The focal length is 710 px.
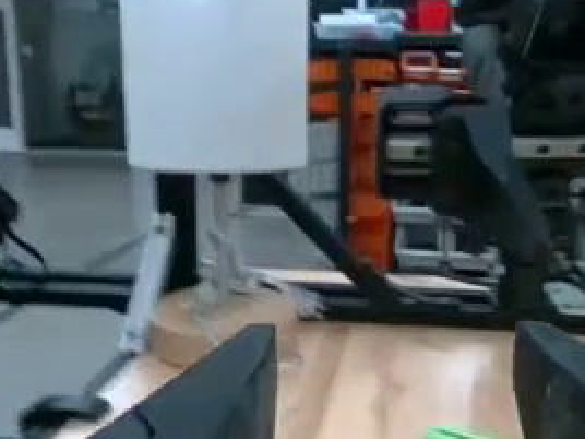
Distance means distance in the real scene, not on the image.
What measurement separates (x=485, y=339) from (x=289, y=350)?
7.60 inches

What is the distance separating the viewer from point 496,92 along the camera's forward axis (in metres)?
0.341

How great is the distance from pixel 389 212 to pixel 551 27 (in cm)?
232.1

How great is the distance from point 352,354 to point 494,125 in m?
0.372

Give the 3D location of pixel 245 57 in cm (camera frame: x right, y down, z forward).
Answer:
(-3.6, -12.6, 55.8)

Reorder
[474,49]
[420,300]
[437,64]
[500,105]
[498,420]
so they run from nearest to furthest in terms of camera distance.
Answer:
[500,105]
[474,49]
[498,420]
[420,300]
[437,64]

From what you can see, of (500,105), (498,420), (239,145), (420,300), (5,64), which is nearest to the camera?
(500,105)

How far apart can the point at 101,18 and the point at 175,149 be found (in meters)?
5.170

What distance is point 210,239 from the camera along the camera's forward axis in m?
0.665

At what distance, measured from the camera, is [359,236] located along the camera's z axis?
8.948 ft

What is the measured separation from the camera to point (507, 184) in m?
0.290

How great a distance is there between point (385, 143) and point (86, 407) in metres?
0.329

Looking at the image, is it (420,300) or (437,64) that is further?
(437,64)

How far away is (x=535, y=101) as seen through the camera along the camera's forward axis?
32.8 centimetres

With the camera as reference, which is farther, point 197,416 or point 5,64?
point 5,64

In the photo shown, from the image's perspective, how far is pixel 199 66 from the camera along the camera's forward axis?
0.556 m

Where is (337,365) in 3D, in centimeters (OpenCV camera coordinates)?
(4.0, 12.8, 61.6)

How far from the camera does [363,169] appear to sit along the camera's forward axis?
2.711 meters

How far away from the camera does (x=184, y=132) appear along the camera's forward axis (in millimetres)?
570

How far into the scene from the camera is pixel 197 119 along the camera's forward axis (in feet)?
1.857

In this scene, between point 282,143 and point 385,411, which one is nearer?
point 385,411

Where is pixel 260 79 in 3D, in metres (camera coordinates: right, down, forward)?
(-0.024, -0.111, 0.568)

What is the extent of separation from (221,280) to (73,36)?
5164 mm
